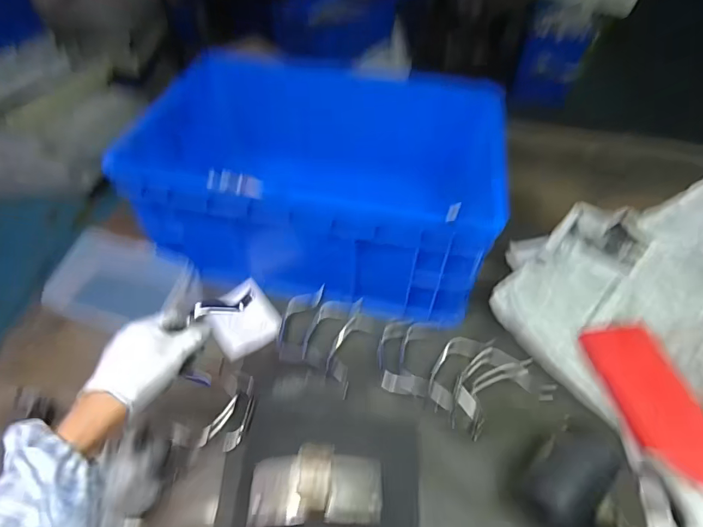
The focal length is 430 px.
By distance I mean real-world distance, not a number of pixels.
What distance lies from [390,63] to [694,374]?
6.605 feet

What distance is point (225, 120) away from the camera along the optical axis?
0.801m

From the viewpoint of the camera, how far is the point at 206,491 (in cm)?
51.3

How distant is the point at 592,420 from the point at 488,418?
13.0 centimetres

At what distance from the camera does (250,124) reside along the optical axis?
0.826 m

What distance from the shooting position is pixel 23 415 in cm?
47.9

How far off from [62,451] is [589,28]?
9.527ft

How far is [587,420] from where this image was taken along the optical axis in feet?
1.797

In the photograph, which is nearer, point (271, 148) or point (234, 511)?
point (234, 511)

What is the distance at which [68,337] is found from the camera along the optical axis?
65.1 centimetres

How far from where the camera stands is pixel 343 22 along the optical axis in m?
2.019

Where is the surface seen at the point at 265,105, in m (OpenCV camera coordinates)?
(-0.165, -0.302, 0.824)

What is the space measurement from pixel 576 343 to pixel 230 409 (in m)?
0.492

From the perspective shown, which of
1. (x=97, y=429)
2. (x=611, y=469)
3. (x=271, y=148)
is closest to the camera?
(x=97, y=429)

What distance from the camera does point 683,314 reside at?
0.614 meters

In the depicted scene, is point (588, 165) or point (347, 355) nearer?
point (347, 355)

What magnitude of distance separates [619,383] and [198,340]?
53.8cm

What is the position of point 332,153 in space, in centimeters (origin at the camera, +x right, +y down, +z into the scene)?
(-3.7, -21.9, 85.4)

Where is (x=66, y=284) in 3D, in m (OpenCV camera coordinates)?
(-0.389, 0.029, 0.586)

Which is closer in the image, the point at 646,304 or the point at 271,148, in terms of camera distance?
the point at 646,304

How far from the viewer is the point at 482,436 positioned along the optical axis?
551 millimetres

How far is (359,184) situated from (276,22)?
1.390 meters

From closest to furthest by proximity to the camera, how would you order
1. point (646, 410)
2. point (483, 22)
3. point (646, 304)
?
1. point (646, 410)
2. point (646, 304)
3. point (483, 22)
